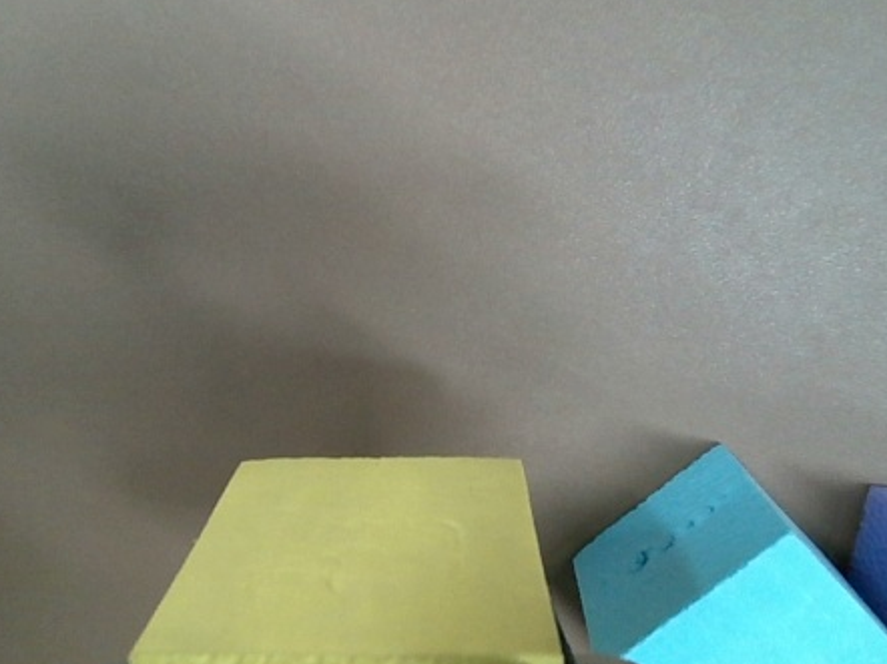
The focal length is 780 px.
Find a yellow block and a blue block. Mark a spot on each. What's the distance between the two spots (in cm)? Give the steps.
Yellow block: pixel (348, 646), depth ≈ 10.8 cm
Blue block: pixel (705, 586), depth ≈ 18.4 cm
Offset in the image plane ≈ 7.9 cm
Depth offset = 18.4 - 10.8 = 7.6 cm
Straight-line distance = √(offset in the image plane² + depth offset²) = √(7.9² + 7.6²) = 11.0 cm
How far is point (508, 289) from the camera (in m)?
0.228
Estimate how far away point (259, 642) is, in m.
0.110
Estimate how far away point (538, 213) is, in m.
0.223
